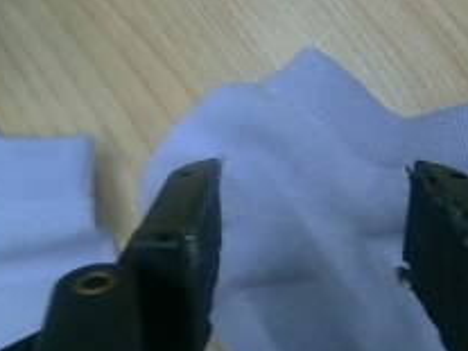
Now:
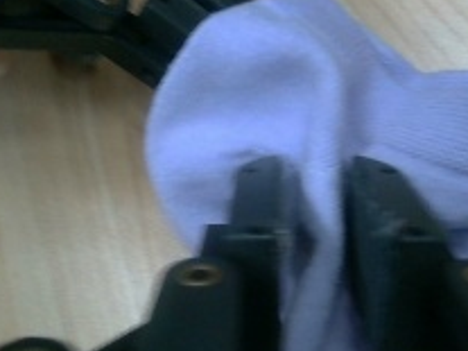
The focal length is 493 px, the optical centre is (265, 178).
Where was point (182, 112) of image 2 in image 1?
moved
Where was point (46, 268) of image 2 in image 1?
out of view
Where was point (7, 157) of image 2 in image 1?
out of view
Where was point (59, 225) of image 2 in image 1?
out of view
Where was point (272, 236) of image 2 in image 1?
on the gripper
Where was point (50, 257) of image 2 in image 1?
out of view
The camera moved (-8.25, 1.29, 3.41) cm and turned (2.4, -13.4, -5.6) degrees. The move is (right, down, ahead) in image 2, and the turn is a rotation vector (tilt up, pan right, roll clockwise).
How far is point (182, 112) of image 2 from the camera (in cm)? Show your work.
In image 1: it moved, so can't triangulate
Estimated depth ≈ 9.3 cm
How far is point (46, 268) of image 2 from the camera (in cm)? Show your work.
In image 1: out of view, so can't triangulate
Estimated depth ≈ 13.1 cm
